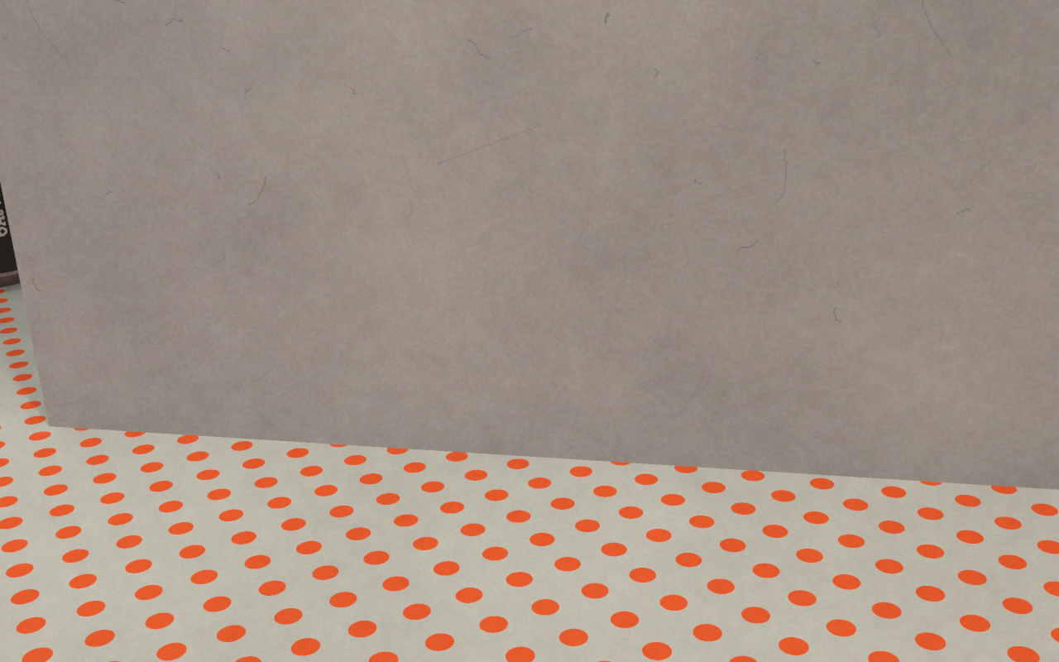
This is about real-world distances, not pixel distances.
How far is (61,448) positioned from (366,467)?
0.062 meters

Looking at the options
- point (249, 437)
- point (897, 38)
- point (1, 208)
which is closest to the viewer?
point (897, 38)

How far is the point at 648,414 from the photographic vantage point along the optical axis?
20.9 cm

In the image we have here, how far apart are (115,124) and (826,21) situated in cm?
12.3

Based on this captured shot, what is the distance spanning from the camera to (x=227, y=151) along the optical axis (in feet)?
0.678

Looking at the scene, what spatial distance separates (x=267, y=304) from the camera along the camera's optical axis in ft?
0.710

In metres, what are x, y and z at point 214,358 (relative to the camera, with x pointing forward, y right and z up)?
(0.223, -0.060, -0.005)

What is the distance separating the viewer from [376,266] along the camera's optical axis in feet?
0.686

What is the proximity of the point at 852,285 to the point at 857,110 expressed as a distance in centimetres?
2.9

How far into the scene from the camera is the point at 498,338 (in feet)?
0.688

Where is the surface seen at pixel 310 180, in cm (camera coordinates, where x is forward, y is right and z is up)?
(20.6, -3.8, 2.6)

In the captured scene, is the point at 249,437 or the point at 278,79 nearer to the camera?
the point at 278,79

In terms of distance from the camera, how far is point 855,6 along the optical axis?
7.01 inches

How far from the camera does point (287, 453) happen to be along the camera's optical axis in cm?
22.1

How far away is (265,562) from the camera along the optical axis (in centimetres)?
18.6

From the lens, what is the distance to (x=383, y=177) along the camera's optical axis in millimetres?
203

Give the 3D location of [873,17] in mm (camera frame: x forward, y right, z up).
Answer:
(178, 52, 47)

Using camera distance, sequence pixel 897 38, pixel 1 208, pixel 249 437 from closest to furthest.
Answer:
pixel 897 38 < pixel 249 437 < pixel 1 208

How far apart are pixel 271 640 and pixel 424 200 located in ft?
0.255

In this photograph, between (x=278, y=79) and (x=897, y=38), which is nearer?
(x=897, y=38)

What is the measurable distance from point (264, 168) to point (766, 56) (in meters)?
0.088

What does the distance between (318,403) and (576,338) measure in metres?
0.052
